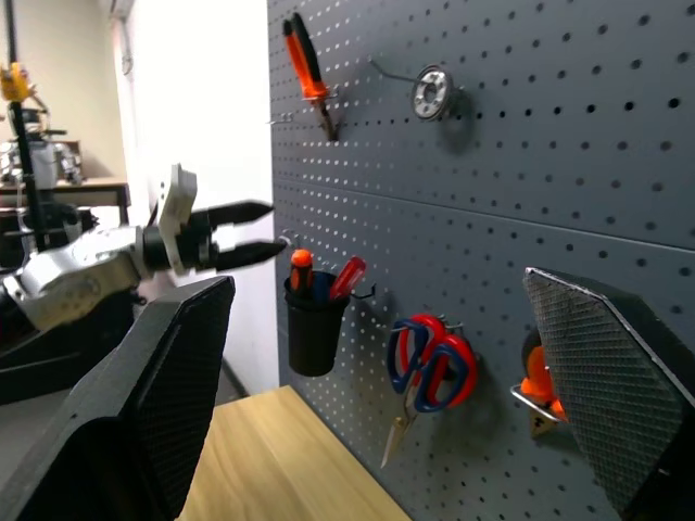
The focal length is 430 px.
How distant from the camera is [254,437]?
0.682 meters

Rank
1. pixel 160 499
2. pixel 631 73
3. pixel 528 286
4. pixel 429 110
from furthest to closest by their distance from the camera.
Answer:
pixel 429 110, pixel 631 73, pixel 528 286, pixel 160 499

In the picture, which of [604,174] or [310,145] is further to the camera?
[310,145]

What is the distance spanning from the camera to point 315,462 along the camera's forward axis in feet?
2.053

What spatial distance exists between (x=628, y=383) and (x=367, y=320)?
0.518m

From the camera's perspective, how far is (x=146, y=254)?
439 mm

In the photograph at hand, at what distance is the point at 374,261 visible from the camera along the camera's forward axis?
1.777 feet

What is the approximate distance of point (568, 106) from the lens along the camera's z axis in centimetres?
30.3

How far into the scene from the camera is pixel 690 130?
24.5cm

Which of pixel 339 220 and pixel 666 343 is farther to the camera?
pixel 339 220

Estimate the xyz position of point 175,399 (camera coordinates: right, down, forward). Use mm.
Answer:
(-28, 23, 70)

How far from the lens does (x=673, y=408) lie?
6.1 centimetres

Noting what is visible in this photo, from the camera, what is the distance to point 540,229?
33.5 centimetres

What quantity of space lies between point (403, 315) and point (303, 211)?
0.901 ft

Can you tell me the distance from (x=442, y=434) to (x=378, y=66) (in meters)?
0.423

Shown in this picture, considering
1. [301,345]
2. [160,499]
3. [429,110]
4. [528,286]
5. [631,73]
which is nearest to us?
[160,499]

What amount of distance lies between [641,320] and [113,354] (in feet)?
0.288

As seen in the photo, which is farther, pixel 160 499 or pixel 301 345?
pixel 301 345

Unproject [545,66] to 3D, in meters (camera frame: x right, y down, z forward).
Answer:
(0.152, -0.143, 0.313)

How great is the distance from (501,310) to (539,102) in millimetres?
175

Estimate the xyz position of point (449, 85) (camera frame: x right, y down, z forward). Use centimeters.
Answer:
(9.3, -15.1, 36.7)

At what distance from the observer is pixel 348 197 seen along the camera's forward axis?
0.573m

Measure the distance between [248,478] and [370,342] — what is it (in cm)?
26.4
